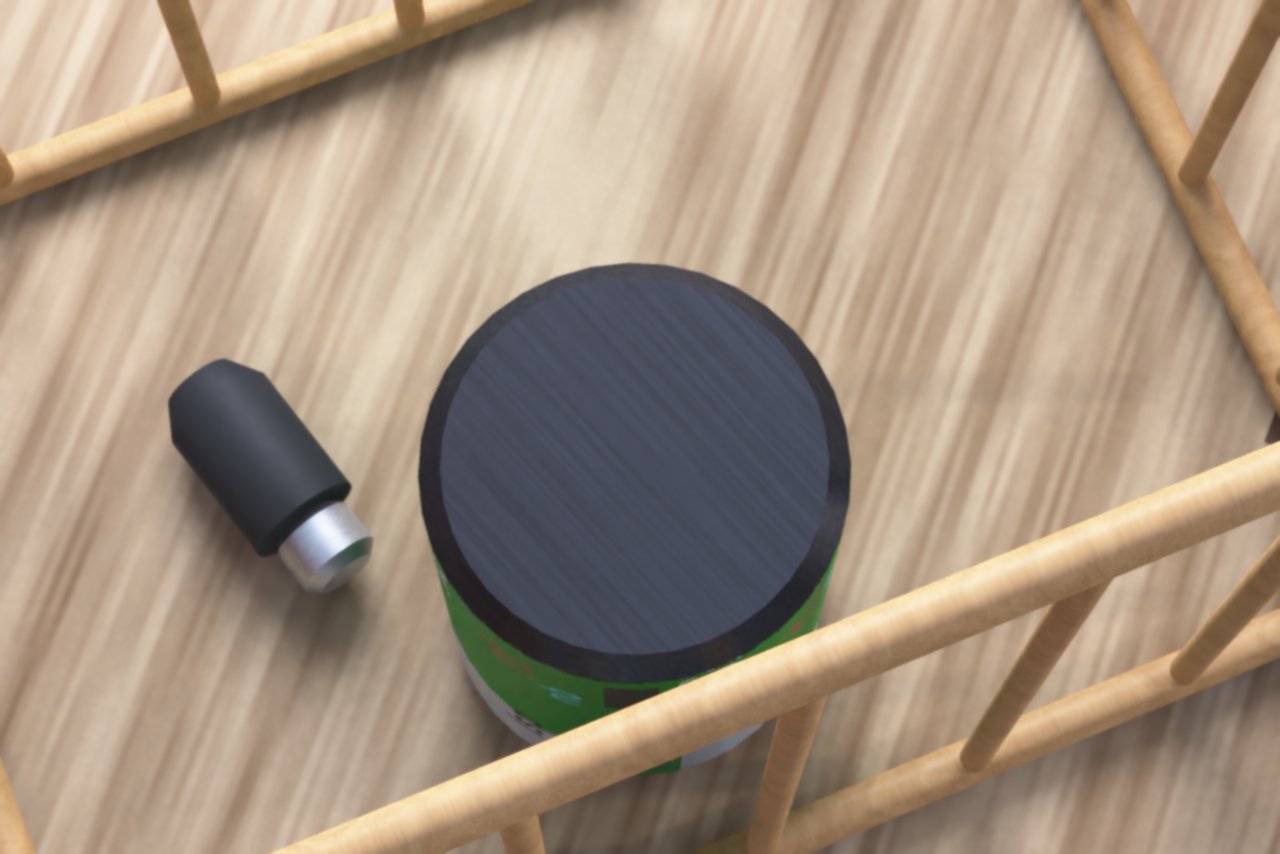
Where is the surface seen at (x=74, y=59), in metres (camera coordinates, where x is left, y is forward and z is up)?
(0.120, 0.686, 0.078)

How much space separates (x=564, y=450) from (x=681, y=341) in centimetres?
2.8

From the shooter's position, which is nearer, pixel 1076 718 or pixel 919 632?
pixel 919 632

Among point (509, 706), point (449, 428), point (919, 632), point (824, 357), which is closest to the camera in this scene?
point (919, 632)

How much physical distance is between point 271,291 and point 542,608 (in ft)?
0.51

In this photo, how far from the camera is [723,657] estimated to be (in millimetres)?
545

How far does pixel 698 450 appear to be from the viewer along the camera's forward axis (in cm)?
55.1

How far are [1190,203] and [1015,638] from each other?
97 mm

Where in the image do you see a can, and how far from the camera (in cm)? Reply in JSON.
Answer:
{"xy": [629, 493], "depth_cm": 54.9}

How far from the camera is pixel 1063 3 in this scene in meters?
0.69

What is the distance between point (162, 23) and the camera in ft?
2.26

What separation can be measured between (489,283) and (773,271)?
0.06 meters

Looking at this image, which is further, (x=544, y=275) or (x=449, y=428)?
(x=544, y=275)

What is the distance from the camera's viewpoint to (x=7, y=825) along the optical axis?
0.63 m

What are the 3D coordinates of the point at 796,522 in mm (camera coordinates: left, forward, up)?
(-26, 547, -16)

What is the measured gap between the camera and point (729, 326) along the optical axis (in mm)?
556

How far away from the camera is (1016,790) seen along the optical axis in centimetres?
64.6

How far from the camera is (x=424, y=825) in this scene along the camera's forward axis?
1.448 feet
